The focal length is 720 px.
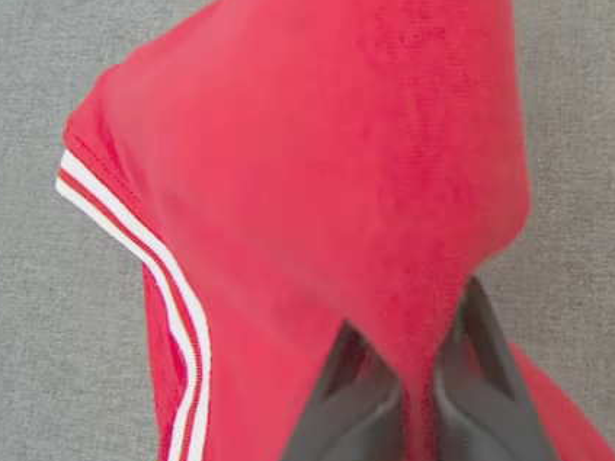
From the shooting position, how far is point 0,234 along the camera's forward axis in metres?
0.29

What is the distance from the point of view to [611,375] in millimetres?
201

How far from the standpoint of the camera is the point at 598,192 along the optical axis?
21.3cm

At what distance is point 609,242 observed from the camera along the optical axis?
20.9 centimetres

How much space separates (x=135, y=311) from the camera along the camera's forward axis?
263 mm

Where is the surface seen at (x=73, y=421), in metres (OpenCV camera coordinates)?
(-0.079, 0.066, 0.265)

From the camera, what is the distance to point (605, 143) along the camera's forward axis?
0.705 feet

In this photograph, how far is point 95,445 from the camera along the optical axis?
26.1 cm

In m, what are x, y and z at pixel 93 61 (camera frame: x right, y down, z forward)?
(-0.082, -0.066, 0.296)

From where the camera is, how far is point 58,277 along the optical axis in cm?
27.8

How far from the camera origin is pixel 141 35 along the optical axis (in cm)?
29.1
